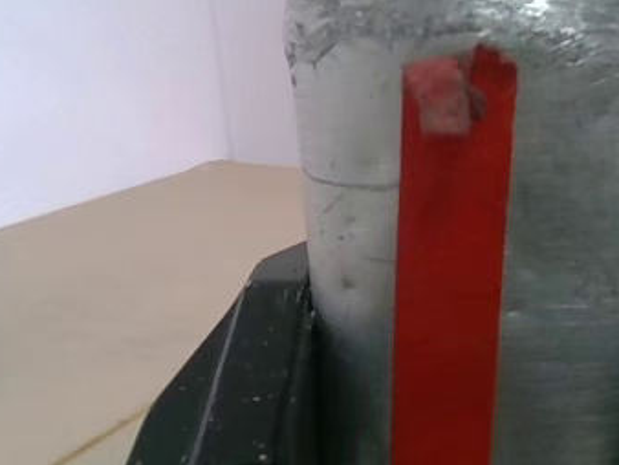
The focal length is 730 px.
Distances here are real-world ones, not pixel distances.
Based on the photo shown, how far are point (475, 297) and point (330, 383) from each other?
21 millimetres

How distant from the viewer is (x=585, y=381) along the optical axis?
0.064 meters

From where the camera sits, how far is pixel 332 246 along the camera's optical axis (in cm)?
7.1

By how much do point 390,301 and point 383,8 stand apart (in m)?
0.026

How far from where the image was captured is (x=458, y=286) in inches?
2.42

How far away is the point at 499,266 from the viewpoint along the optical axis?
0.200 ft

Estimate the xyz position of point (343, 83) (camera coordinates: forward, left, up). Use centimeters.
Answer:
(6.5, -0.3, 1.4)

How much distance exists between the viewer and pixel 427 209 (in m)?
0.061

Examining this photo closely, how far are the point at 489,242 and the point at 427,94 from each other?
0.014 m

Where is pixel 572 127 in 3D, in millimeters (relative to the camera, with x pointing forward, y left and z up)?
(59, -22, 9)

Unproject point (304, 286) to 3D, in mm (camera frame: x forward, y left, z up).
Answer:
(79, 0, -6)

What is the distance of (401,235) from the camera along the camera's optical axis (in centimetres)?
6.2

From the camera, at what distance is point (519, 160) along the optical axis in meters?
0.059

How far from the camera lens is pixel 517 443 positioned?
65mm

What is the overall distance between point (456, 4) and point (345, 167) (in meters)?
0.018

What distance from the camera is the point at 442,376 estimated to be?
0.063 m

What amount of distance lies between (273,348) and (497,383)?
21mm
